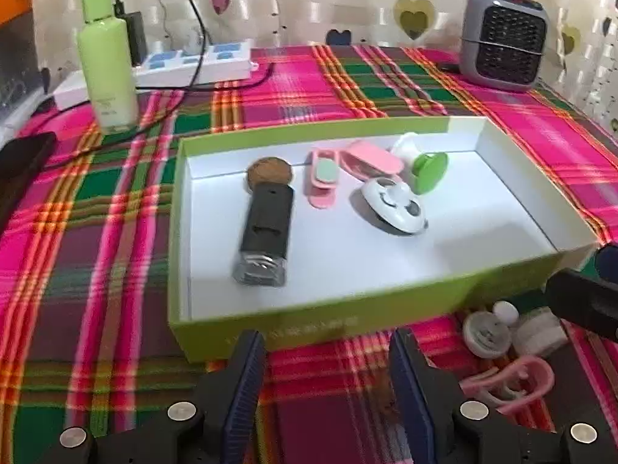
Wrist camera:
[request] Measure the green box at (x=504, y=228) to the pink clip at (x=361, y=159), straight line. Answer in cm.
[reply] 11 cm.
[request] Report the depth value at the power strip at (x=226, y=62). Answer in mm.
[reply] 379 mm.
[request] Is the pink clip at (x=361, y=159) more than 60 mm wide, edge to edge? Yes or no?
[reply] No.
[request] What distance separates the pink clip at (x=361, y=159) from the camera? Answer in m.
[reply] 0.25 m.
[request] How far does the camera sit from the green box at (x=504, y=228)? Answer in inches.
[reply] 9 in.
